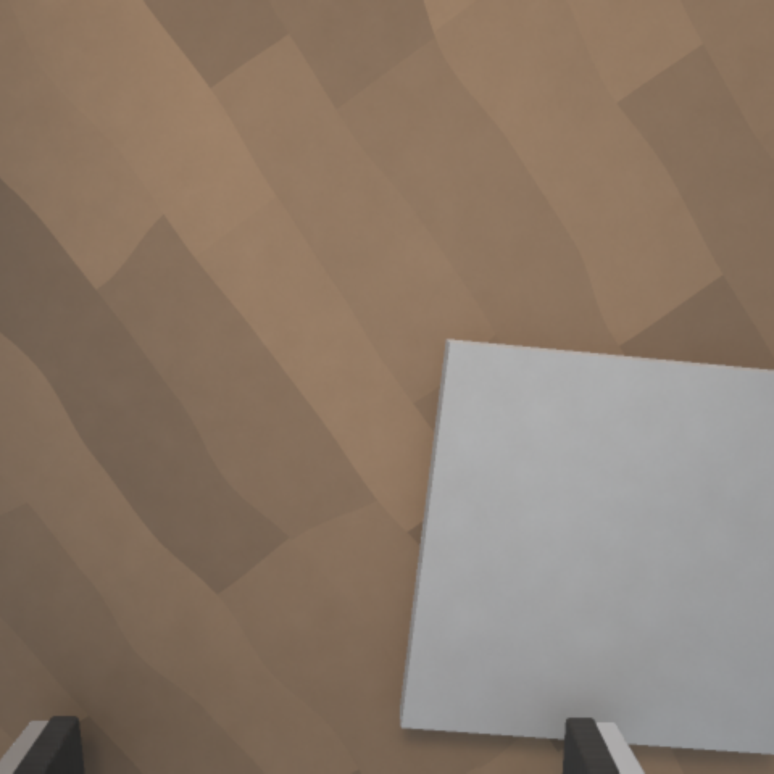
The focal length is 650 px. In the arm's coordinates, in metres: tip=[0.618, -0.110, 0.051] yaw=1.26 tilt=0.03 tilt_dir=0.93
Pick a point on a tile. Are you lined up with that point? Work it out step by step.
Tile: pixel (626, 544)
Going straight down, the gripper lands at: (324, 732)
Error right in the picture ≈ 0.068 m
Error up in the picture ≈ 0.051 m
Picture right, in the arm's axes = (cos(yaw), sin(yaw)) = (cos(1.26), sin(1.26)) = (0.306, 0.952)
Picture up, in the arm's axes = (-sin(yaw), cos(yaw)) = (-0.952, 0.306)
Move = error right * picture right + error up * picture up = 0.068 * (0.306, 0.952) + 0.051 * (-0.952, 0.306) = (-0.028, 0.080) m
New position = tip + move = (0.618, -0.110) + (-0.028, 0.080) = (0.590, -0.030) m
Length of the move = sqrt((-0.028)^2 + 0.080^2) = 0.085 m
Lined up (within 0.02 m)? 0.085 >= 0.02, so no
